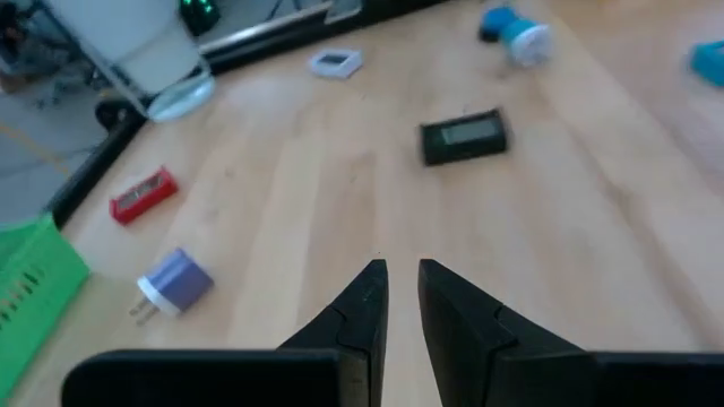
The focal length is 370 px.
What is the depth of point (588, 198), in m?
0.211
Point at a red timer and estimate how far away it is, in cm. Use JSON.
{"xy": [156, 188], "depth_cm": 35.2}
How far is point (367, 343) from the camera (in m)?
0.061
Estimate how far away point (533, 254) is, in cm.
19.8
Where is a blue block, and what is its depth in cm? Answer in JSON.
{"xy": [707, 55], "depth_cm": 23.7}
